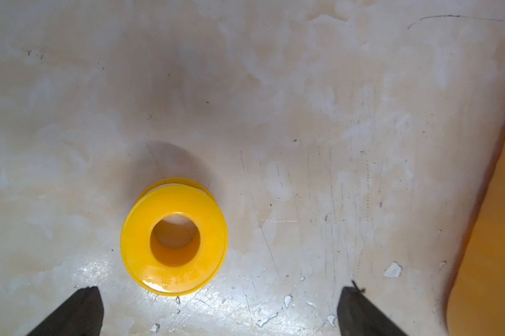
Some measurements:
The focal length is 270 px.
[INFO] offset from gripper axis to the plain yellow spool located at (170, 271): left: 2.2 centimetres / down: 3.1 centimetres
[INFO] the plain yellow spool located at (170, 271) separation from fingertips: 5.5 centimetres
